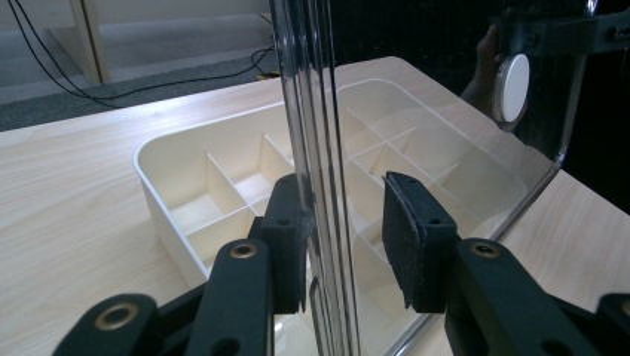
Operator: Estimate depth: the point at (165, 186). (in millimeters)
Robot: The point at (165, 186) sits about 255 mm away.
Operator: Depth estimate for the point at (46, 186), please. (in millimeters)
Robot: I'd say 261 mm.
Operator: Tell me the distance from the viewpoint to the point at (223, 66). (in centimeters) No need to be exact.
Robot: It's 163 cm away.
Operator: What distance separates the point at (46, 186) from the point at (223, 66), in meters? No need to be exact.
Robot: I get 1.50 m.
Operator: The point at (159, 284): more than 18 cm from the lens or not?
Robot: Yep.
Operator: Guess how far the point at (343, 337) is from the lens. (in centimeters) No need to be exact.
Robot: The point at (343, 337) sits about 9 cm away.
